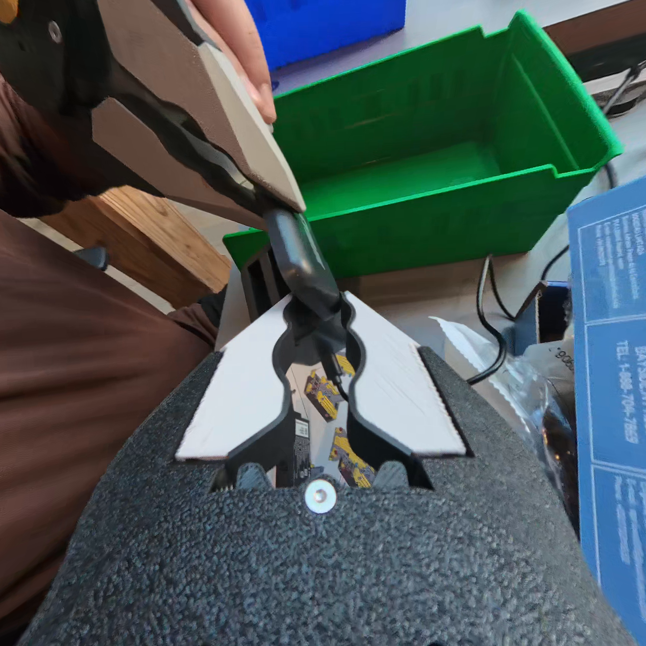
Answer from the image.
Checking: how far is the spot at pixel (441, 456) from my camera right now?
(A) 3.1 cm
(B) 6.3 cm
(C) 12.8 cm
B
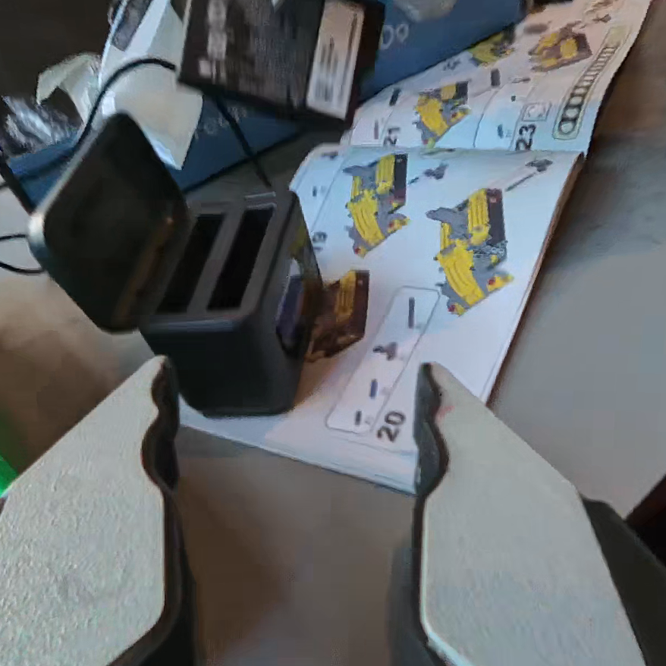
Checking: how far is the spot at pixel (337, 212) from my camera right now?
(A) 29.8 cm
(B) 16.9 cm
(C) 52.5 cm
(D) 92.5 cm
A
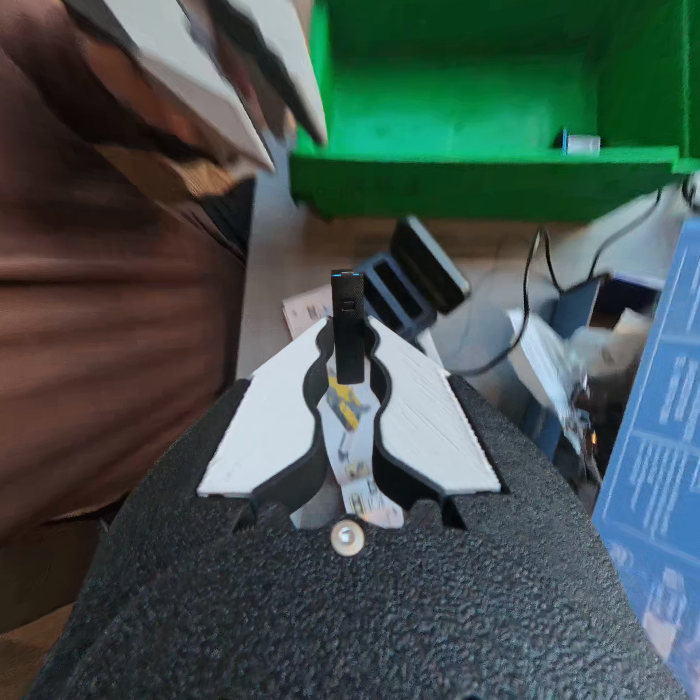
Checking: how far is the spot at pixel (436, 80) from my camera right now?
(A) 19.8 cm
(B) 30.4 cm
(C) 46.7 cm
B
